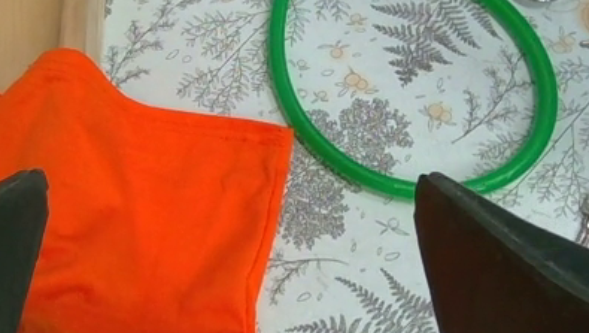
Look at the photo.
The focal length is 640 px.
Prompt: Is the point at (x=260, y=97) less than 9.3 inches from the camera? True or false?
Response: false

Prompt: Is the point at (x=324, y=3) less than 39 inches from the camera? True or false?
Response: true

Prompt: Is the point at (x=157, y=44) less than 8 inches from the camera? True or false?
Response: false

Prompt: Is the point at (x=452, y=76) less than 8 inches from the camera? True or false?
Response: false

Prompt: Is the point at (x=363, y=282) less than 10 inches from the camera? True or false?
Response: false

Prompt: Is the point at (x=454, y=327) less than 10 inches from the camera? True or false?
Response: true

